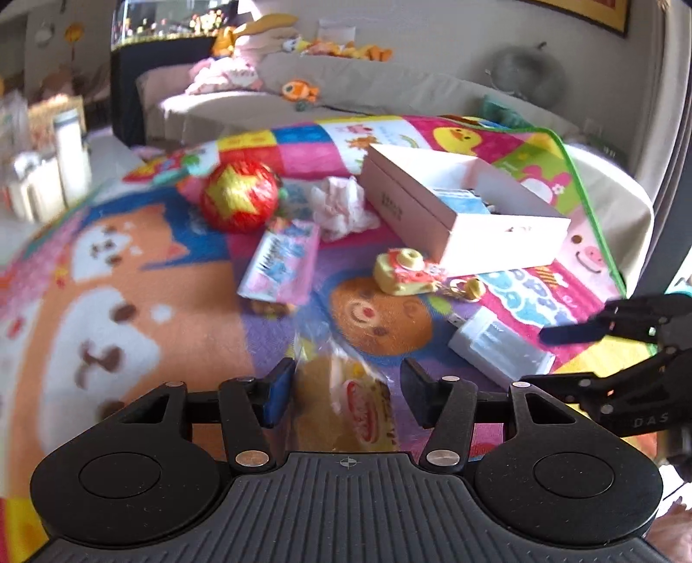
**Question:** Report x, y, z in millimeters for the white tissue, relative to the camera, with axes x right, y down, z forward.
**Answer:** [-10, -77, 290]

